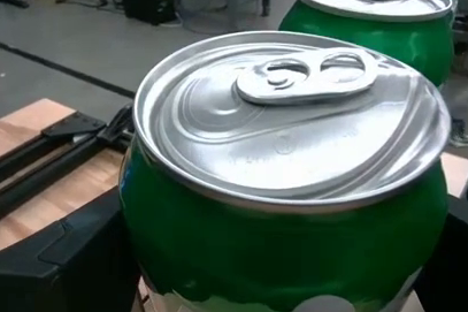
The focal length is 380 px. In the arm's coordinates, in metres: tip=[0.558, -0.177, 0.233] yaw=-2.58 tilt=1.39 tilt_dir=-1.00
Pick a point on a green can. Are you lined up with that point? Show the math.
Green can: at (288, 202)
Spot straight below the gripper: (280, 192)
Error right in the image: about -0.003 m
Error up in the image: about -0.043 m
Image right, in the arm's axes = (cos(yaw), sin(yaw)) = (cos(-2.58), sin(-2.58)) = (-0.846, -0.533)
Image up, in the arm's axes = (-sin(yaw), cos(yaw)) = (0.533, -0.846)
Move = error right * image right + error up * image up = -0.003 * (-0.846, -0.533) + (-0.043) * (0.533, -0.846) = (-0.020, 0.038) m
Target = tip + move = (0.558, -0.177) + (-0.020, 0.038) = (0.538, -0.139) m
Distance to move = sqrt((-0.020)^2 + 0.038^2) = 0.043 m
Lined up (within 0.02 m)? 0.043 >= 0.02, so no
